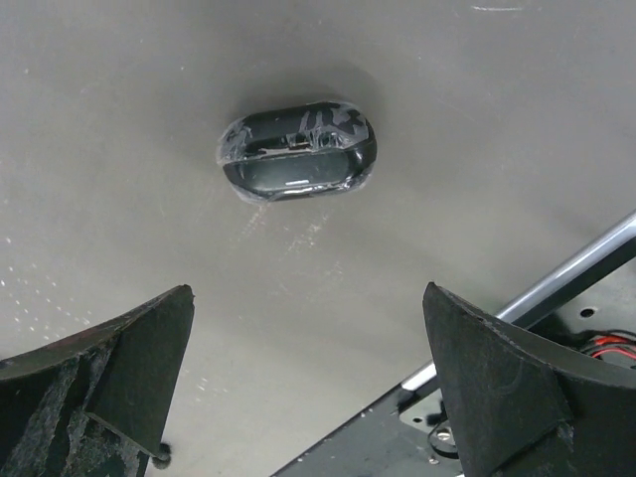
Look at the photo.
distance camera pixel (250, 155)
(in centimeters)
15.9 cm.
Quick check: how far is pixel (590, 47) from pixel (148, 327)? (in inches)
7.2 in.
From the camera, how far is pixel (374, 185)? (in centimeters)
18.8 cm.
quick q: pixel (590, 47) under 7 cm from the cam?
No.
